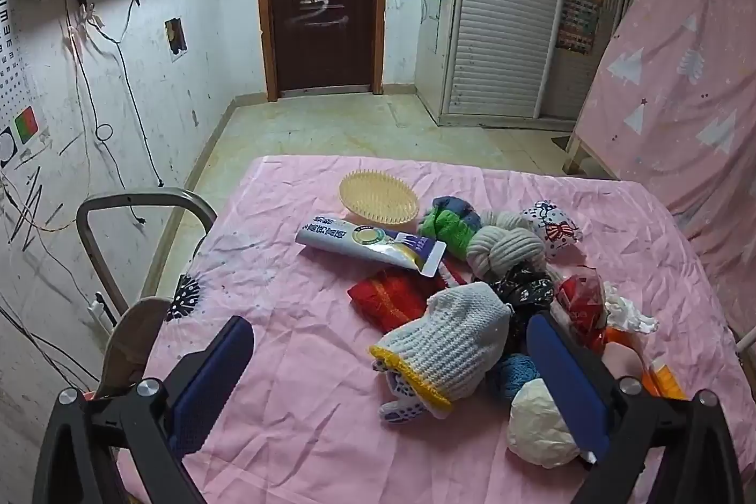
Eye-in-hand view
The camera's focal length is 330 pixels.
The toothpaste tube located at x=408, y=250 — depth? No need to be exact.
approximately 250 mm
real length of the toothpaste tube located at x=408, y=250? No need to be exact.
approximately 119 mm
